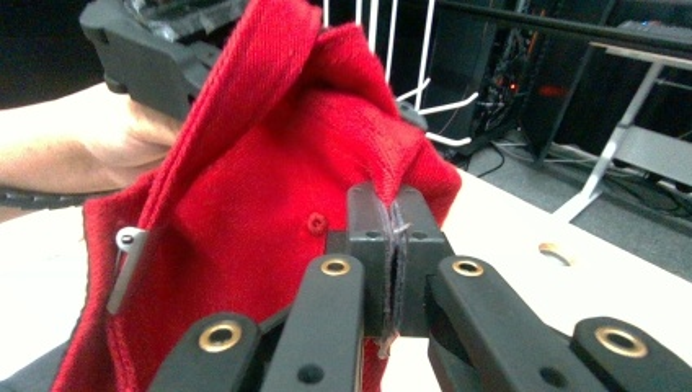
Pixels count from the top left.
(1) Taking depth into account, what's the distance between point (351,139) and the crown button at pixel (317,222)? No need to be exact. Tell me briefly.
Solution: Roughly 4 centimeters.
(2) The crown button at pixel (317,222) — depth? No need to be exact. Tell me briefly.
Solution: Somewhere near 14 centimeters.
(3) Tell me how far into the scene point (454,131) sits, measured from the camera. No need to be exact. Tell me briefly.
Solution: Approximately 178 centimeters.
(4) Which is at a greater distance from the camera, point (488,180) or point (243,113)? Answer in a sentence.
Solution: Point (488,180) is further.
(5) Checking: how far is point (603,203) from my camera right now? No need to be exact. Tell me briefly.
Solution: About 167 centimeters.
